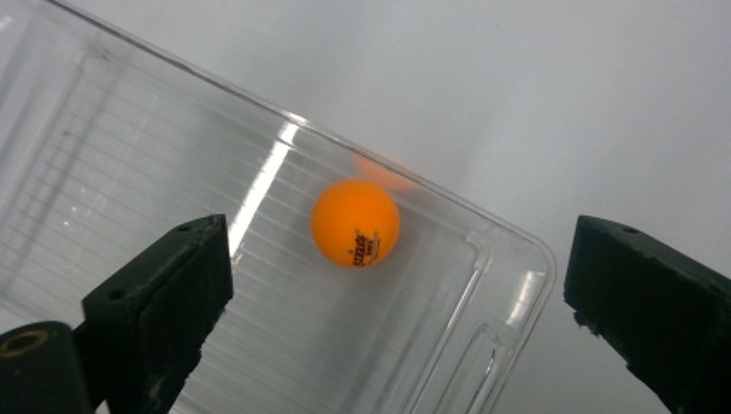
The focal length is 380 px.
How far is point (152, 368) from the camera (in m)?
0.062
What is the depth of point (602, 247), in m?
0.079
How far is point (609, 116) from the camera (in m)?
0.195
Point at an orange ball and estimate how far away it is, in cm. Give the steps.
Pixel: (356, 221)
Opposite edges: (311, 223), (399, 223)
Apparent span = 399 − 311 = 88 px
Real span ≈ 3.8 cm
Depth = focal length × real span / apparent span = 380 × 3.8 / 88 = 16.4 cm
